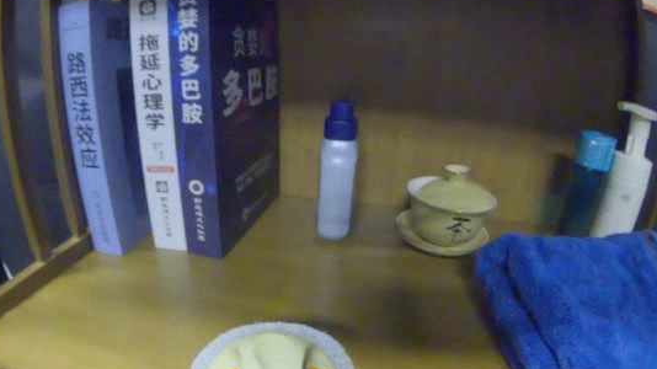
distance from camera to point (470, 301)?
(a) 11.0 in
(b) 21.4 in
a
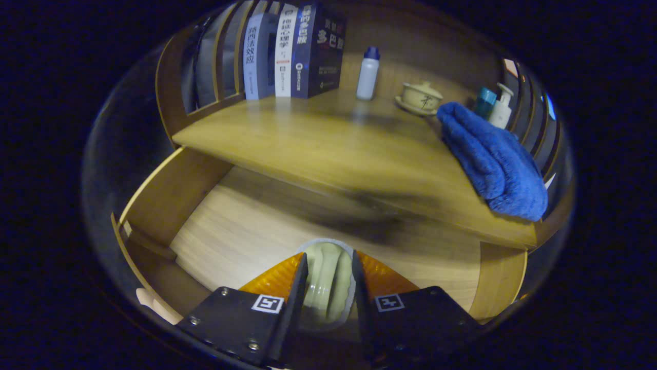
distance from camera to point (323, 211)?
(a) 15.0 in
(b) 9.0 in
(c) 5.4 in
b
